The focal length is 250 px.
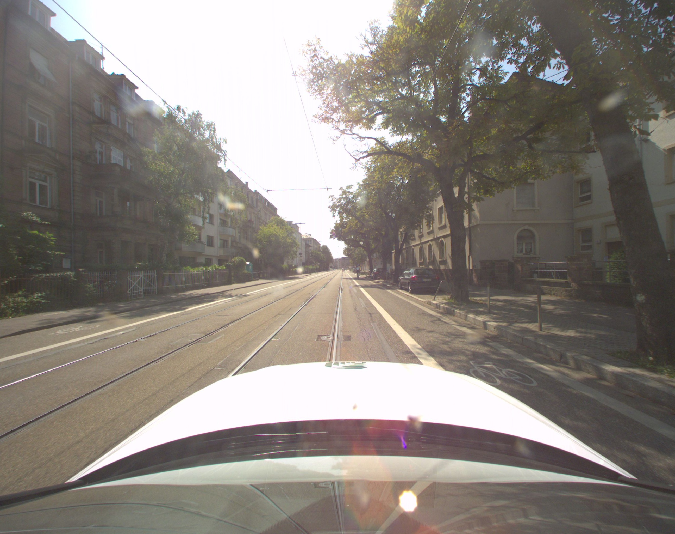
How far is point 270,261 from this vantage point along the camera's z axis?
40.6m

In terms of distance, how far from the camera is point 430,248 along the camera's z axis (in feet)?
85.0

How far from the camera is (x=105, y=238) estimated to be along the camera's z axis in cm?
1710

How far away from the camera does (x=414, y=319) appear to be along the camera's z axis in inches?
294

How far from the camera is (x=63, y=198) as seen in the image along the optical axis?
15.7m

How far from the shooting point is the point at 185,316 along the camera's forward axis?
848cm

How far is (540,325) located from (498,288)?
30.4 feet

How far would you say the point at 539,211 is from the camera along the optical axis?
16074 mm

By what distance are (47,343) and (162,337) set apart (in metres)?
2.40

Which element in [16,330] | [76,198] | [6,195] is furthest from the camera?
[76,198]

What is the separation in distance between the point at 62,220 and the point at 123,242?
4155 mm

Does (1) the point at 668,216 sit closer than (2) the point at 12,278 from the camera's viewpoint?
No

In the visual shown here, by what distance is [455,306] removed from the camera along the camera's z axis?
29.0ft

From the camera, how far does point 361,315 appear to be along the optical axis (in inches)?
317

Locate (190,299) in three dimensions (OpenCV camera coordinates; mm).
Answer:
(-8410, 1873, 14000)

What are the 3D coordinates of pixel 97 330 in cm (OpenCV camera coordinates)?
(-660, 172, 680)

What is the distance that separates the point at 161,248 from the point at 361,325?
74.4 ft

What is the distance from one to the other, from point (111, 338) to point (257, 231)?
46634 mm

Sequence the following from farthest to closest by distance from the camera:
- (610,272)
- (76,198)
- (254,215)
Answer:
(254,215) → (76,198) → (610,272)

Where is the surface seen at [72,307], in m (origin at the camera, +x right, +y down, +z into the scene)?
(-11.06, 1.68, 10.34)

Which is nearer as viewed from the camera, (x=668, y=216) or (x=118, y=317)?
(x=118, y=317)

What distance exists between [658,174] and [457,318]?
13342 millimetres

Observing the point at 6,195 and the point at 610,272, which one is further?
the point at 6,195
